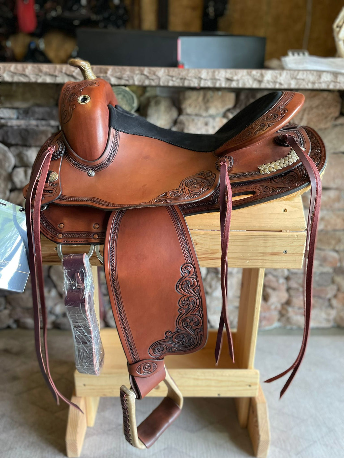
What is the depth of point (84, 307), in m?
0.771
